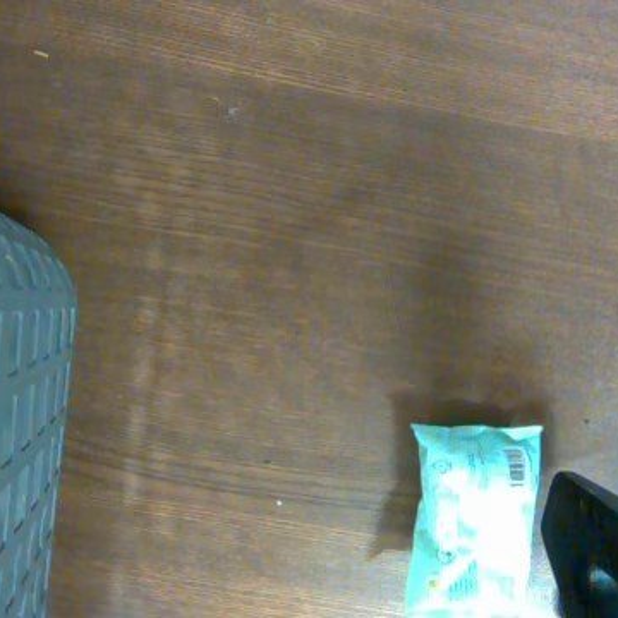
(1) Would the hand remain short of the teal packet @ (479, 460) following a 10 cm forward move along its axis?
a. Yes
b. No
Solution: a
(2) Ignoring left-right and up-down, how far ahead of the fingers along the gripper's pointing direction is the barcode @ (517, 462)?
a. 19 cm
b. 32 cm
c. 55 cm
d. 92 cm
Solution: a
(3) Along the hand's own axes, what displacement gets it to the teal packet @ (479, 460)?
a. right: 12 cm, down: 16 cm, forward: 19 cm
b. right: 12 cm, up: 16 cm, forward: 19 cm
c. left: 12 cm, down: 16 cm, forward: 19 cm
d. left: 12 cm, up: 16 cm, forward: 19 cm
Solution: a
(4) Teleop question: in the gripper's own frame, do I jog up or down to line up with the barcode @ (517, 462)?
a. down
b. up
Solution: a
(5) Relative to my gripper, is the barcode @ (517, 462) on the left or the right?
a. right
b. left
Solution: a
